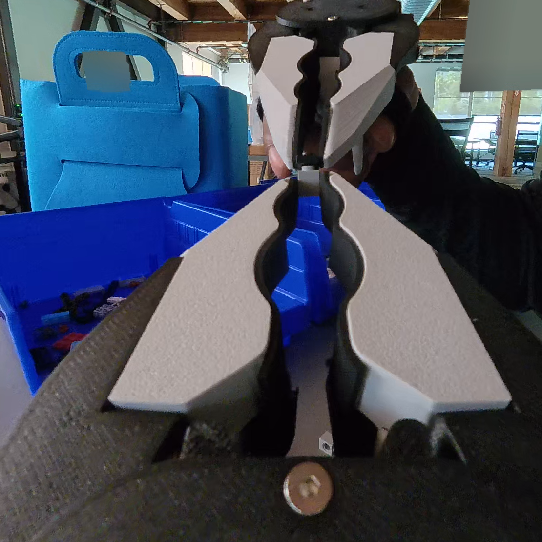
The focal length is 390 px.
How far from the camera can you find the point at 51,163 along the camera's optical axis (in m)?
0.623

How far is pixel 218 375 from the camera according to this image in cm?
7.2

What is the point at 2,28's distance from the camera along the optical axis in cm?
424.3

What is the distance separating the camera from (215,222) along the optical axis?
17.70 inches

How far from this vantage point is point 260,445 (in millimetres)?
257

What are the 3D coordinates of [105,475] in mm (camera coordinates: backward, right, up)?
(-61, -22, -28)

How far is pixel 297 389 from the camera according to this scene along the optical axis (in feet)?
1.052

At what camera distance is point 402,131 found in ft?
0.958

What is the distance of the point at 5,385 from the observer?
0.341 meters

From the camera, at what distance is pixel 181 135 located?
0.577 metres

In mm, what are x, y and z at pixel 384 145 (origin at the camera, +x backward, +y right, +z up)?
(-202, 63, 69)

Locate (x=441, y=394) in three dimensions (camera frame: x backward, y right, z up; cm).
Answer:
(-6.6, 2.9, -2.0)

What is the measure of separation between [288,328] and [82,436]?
0.283m
